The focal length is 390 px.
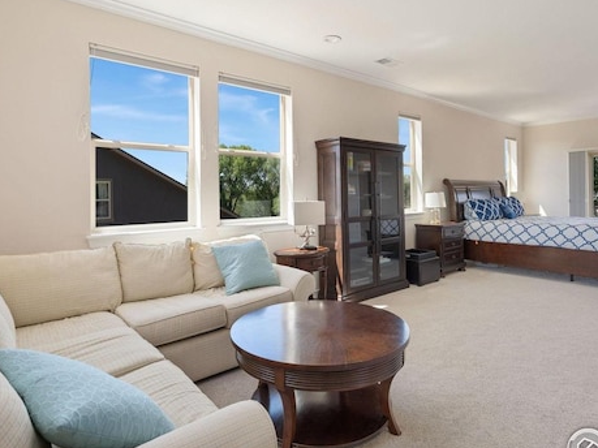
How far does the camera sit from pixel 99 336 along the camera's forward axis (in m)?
2.07

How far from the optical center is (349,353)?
5.66 ft

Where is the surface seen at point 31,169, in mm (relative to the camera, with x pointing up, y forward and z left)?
(371, 2747, 1823)

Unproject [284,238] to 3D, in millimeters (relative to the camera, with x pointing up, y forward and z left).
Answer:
(-153, 4076, 142)

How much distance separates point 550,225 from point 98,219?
17.1 feet

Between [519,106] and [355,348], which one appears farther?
[519,106]

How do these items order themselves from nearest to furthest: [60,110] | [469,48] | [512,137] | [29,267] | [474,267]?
[29,267]
[60,110]
[469,48]
[474,267]
[512,137]

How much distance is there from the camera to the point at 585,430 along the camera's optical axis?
6.11 ft

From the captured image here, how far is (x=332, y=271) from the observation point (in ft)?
13.5

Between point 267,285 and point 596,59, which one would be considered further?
point 596,59

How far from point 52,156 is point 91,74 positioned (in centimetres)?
71

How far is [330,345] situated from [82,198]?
221 cm

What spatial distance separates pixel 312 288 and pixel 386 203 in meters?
1.93

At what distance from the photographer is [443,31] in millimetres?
3482

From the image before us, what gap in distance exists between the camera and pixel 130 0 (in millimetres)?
2962

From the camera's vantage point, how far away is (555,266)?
4949 mm

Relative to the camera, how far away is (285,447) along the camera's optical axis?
5.54 ft

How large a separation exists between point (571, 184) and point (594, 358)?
5.81 meters

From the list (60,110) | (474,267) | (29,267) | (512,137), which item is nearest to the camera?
(29,267)

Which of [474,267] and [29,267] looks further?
[474,267]

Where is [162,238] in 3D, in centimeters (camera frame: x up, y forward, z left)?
(-12, 330, 113)

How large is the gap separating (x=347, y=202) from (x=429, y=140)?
7.88ft

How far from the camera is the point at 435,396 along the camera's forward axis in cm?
221
